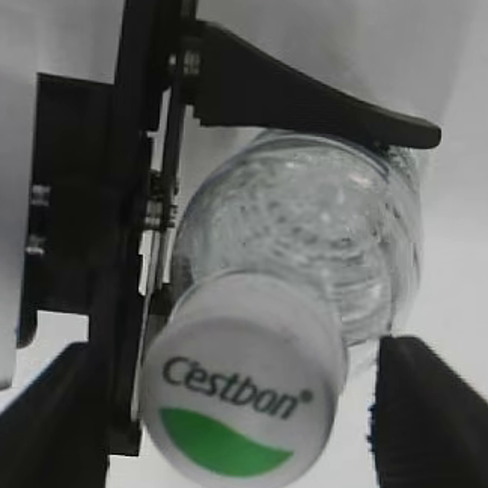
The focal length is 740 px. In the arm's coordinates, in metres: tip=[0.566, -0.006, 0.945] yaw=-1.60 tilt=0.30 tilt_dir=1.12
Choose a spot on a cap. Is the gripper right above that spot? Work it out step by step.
Cap: pixel (241, 398)
Where the gripper would land: (242, 394)
Offset right in the image ≈ 0.002 m
Offset up in the image ≈ 0.005 m
Image right, in the arm's axes = (cos(yaw), sin(yaw)) = (cos(-1.60), sin(-1.60)) = (-0.029, -1.000)
Image up, in the arm's axes = (-sin(yaw), cos(yaw)) = (1.000, -0.029)
Move = offset right · image right + offset up · image up = 0.002 · (-0.029, -1.000) + 0.005 · (1.000, -0.029) = (0.005, -0.002) m
Target = tip + move = (0.566, -0.006) + (0.005, -0.002) = (0.571, -0.008) m
Length of the move = √(0.005² + (-0.002)²) = 0.005 m
Lined up (within 0.02 m)? 0.005 < 0.02, so yes
